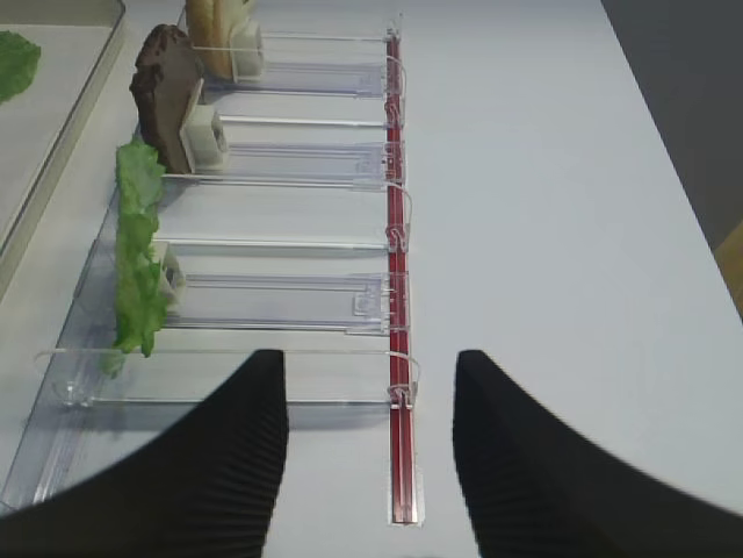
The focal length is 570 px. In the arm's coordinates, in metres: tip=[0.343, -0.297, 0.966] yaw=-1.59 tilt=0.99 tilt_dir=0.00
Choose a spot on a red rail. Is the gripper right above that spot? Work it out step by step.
Red rail: pixel (398, 291)
Where the gripper would land: (384, 529)
Offset right in the picture ≈ 0.010 m
Offset up in the picture ≈ 0.131 m
Picture right, in the arm's axes = (cos(yaw), sin(yaw)) = (cos(-1.59), sin(-1.59)) = (-0.019, -1.000)
Picture up, in the arm's axes = (-sin(yaw), cos(yaw)) = (1.000, -0.019)
Move = offset right * picture right + offset up * picture up = 0.010 * (-0.019, -1.000) + 0.131 * (1.000, -0.019) = (0.131, -0.012) m
Target = tip + move = (0.343, -0.297) + (0.131, -0.012) = (0.474, -0.309) m
Distance to move = sqrt(0.131^2 + (-0.012)^2) = 0.132 m
Lined up (within 0.02 m)? 0.132 >= 0.02, so no
